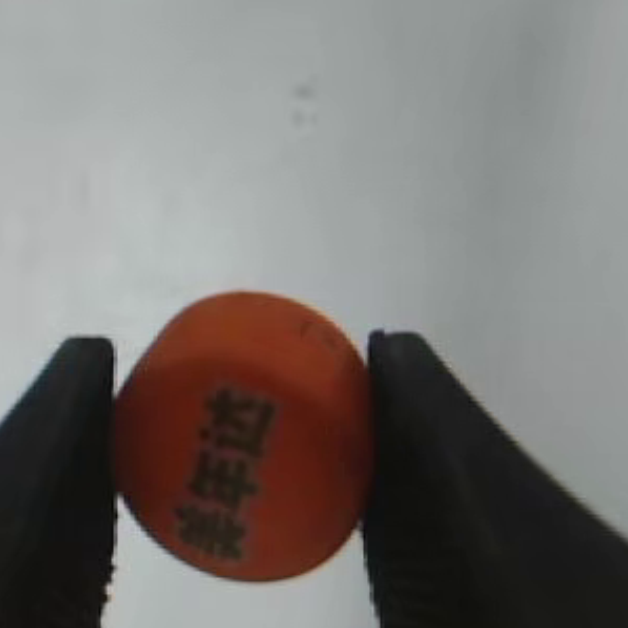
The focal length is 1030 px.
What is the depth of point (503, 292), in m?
0.31
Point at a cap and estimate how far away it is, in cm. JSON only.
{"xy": [244, 435], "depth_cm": 11.0}
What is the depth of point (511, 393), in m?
0.32
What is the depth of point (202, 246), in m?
0.31
